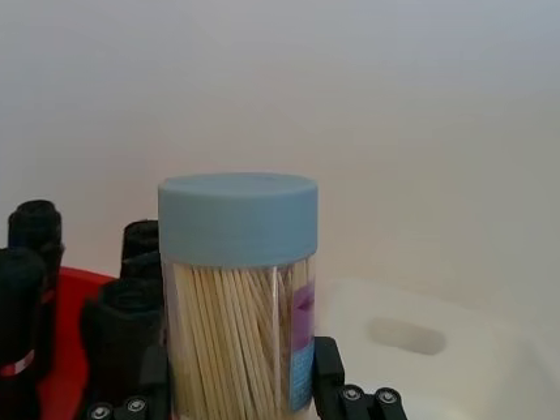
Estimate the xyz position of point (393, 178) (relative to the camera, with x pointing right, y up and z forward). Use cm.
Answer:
(10.9, 3.1, 51.1)

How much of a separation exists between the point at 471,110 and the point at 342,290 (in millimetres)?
201

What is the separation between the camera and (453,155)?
1.638 ft

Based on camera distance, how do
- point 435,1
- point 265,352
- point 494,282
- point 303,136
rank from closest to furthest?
1. point 265,352
2. point 435,1
3. point 303,136
4. point 494,282

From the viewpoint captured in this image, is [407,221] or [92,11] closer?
[92,11]

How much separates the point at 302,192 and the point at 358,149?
37.0 centimetres

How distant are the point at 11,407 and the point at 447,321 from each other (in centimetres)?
37.0

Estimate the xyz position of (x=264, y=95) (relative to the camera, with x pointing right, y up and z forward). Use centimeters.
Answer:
(-1.5, 10.8, 48.4)

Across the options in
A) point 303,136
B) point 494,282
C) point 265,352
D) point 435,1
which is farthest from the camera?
point 494,282

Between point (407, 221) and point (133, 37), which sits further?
point (407, 221)

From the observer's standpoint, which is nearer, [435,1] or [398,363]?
[435,1]

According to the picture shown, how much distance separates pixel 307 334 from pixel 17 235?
290mm

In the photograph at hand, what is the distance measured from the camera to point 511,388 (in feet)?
1.554

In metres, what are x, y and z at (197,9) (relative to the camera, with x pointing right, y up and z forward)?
(-0.074, 0.181, 0.455)

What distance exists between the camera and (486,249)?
21.15 inches

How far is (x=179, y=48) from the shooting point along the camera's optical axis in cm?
46.9

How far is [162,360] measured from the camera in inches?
5.89

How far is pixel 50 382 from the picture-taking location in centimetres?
42.7

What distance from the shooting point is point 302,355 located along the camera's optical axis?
14.6cm

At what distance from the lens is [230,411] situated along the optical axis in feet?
0.461

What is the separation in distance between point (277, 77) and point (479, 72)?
0.583 feet

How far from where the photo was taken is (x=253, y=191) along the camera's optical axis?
135 mm

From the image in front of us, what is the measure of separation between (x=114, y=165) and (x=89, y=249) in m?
0.110
